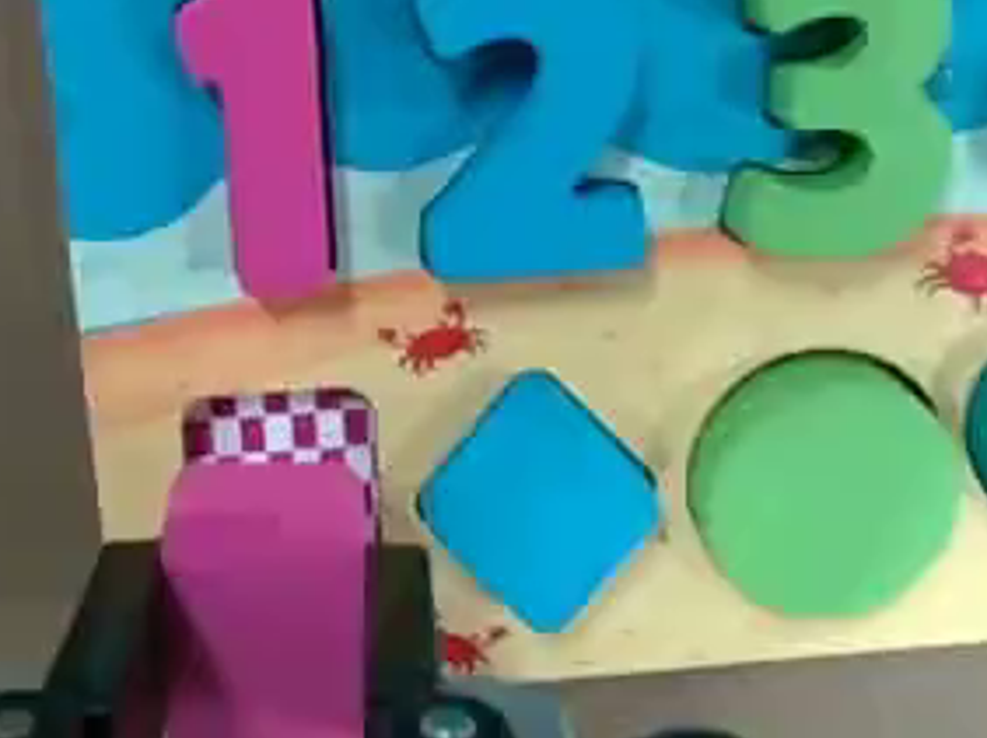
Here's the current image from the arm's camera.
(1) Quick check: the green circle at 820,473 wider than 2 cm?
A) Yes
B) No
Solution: A
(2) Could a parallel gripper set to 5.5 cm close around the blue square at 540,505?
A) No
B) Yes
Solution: B
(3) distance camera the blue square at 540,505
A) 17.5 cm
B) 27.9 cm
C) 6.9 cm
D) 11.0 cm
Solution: A
